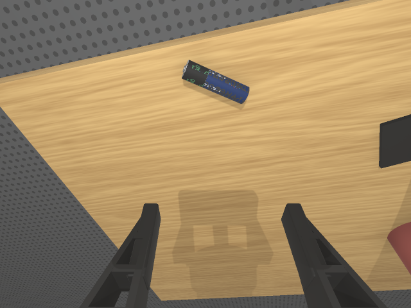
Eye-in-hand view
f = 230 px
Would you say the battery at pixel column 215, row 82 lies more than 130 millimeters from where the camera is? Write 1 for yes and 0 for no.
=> 1
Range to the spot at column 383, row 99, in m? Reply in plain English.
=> Looking through the camera, the spot at column 383, row 99 is about 0.247 meters away.
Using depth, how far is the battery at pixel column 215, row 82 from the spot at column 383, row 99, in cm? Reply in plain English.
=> The battery at pixel column 215, row 82 and the spot at column 383, row 99 sit about 17.9 centimeters from each other.
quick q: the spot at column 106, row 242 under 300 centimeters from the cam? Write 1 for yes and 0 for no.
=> 1
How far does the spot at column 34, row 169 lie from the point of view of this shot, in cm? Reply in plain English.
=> The spot at column 34, row 169 is at a depth of 155.3 centimeters.
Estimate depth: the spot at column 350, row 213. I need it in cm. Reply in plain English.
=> The z-distance from the camera to the spot at column 350, row 213 is 37.1 centimeters.
